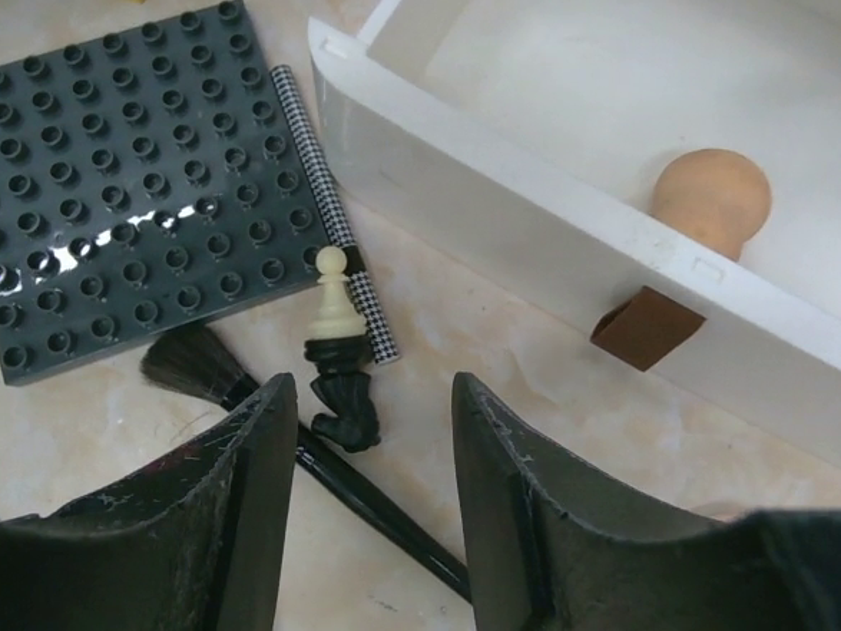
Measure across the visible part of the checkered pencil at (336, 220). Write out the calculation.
Actual size: about 12.9 cm
Edge pixels: (280, 66), (388, 362)
Size in pixels = sqrt((388 - 280)^2 + (362 - 66)^2) = 315 px
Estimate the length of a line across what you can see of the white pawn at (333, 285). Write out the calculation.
Actual size: about 3.3 cm
Edge pixels: (330, 247), (337, 337)
Size in pixels = sqrt((337 - 330)^2 + (337 - 247)^2) = 90 px
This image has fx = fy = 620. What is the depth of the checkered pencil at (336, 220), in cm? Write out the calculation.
Depth = focal length * actual size / size in pixels = 620 * 12.9 / 315 = 25.4 cm
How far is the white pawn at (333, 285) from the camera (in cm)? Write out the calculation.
Depth = focal length * actual size / size in pixels = 620 * 3.3 / 90 = 22.7 cm
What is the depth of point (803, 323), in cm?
16.7
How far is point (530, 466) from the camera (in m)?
0.091
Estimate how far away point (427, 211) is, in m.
0.219
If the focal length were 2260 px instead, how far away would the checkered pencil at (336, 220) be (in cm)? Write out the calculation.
Depth = focal length * actual size / size in pixels = 2260 * 12.9 / 315 = 92.6 cm
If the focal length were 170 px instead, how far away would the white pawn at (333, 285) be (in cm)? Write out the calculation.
Depth = focal length * actual size / size in pixels = 170 * 3.3 / 90 = 6.2 cm
